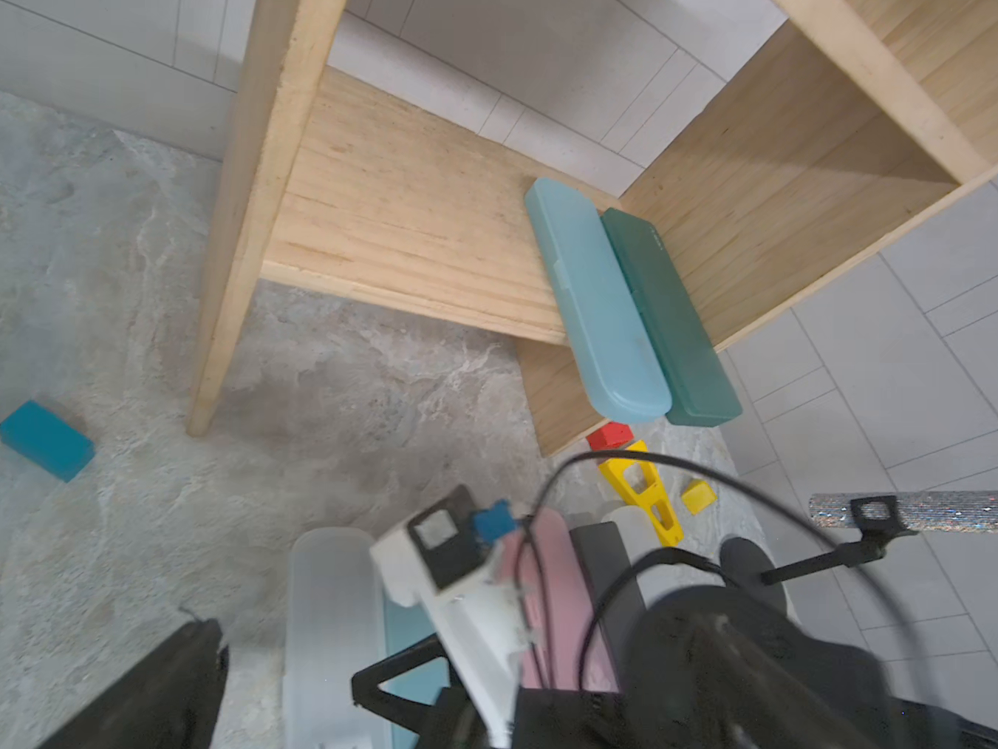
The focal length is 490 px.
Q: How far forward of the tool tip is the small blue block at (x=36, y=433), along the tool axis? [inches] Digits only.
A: 8.3
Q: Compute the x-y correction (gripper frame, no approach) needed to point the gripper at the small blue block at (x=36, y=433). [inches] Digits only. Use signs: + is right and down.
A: (-11.0, 4.1)
